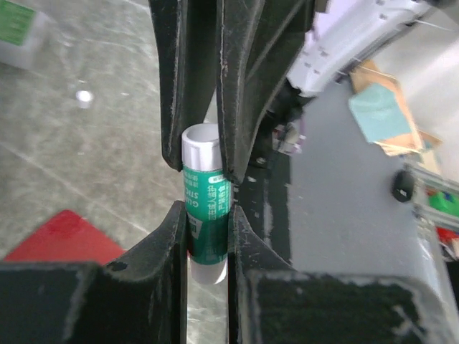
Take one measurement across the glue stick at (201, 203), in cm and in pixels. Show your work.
Physical span ≈ 1.9 cm
Opposite edges: (185, 205), (231, 201)
Apparent span = sqrt((231 - 185)^2 + (205 - 201)^2) = 46 px
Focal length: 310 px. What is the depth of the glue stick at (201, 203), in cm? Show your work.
Depth = focal length * physical span / apparent span = 310 * 1.9 / 46 = 12.8 cm
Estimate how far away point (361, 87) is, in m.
0.878
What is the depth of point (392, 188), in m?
0.769
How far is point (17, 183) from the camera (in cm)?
39.8
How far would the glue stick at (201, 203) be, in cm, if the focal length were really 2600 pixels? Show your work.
Depth = focal length * physical span / apparent span = 2600 * 1.9 / 46 = 107.4 cm
